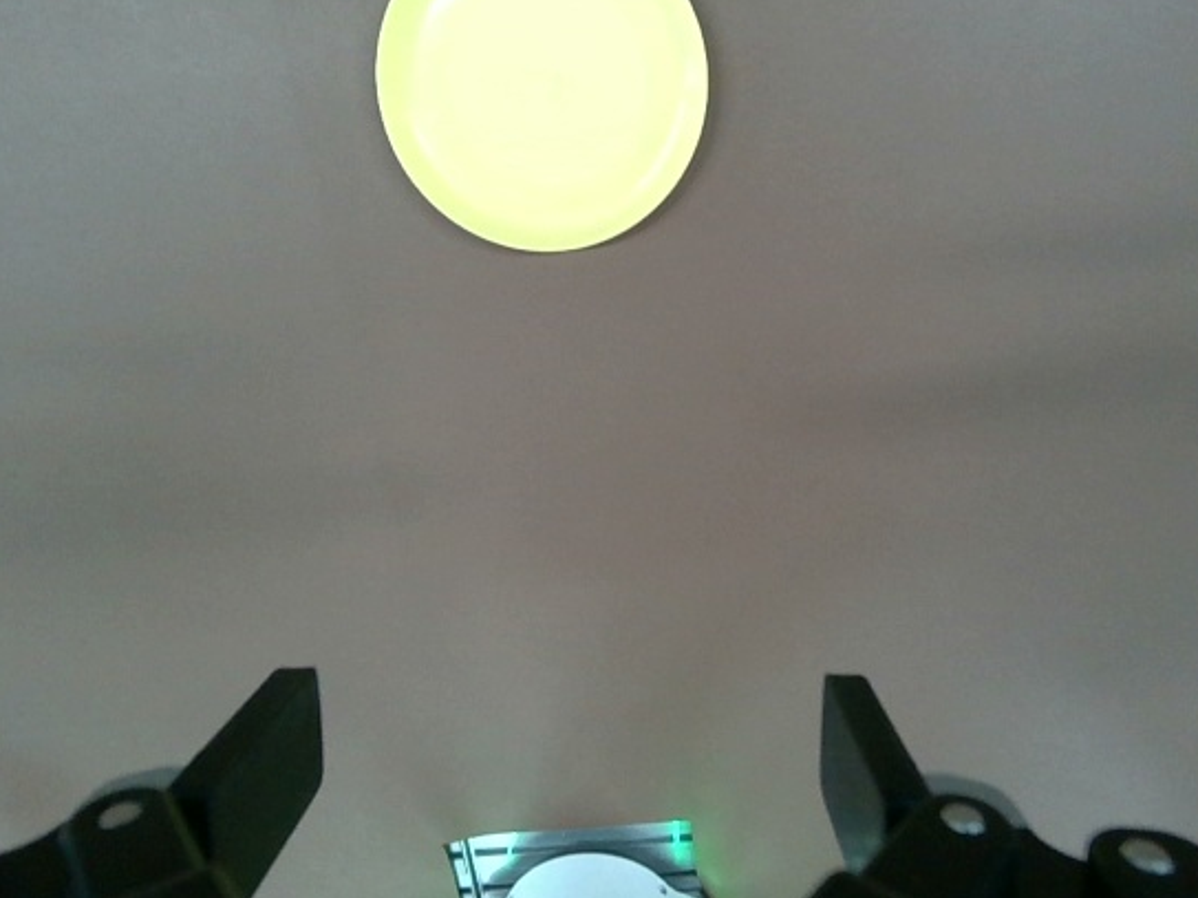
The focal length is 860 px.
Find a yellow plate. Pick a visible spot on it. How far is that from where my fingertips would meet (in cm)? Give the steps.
Where the fingertips would meet: pixel (580, 695), depth ≈ 16.4 cm
Yellow plate: pixel (539, 51), depth ≈ 47.9 cm
Ahead = object depth − fingertip depth = 47.9 − 16.4 = 31.5 cm
Right of the fingertips ≈ -4.4 cm
Down from the fingertips ≈ -24.7 cm
Total distance = √(ahead² + right² + down²) = √(31.5² + (-4.4)² + (-24.7)²) = 40.3 cm
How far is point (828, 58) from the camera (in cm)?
48.2
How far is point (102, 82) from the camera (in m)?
0.49
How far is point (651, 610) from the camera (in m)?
0.59
